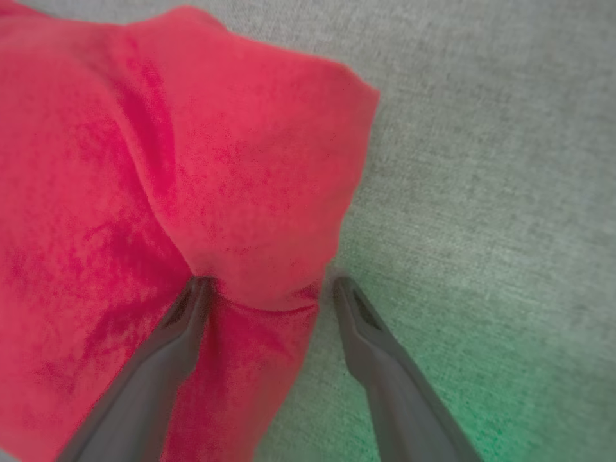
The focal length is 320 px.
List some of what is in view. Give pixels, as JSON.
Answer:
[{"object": "garment", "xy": [49, 192]}]

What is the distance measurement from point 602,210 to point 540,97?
36mm

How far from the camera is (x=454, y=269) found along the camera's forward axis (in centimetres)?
10.3

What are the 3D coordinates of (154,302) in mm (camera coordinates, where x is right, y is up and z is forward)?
(-56, -26, 109)

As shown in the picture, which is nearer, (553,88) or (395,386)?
(395,386)

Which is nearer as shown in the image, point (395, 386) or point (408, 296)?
point (395, 386)

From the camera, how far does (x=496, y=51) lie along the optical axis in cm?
10.4

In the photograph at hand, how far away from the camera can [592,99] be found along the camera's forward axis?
0.098 metres

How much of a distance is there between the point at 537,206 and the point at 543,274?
2.0cm

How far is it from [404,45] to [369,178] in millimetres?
46

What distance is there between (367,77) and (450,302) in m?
0.077

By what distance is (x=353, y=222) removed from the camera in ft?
0.359

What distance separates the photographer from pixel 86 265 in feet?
0.367

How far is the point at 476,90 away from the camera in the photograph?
0.102 meters

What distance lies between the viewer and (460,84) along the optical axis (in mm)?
103

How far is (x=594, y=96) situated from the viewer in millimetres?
98

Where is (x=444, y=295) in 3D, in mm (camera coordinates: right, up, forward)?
(42, -20, 105)
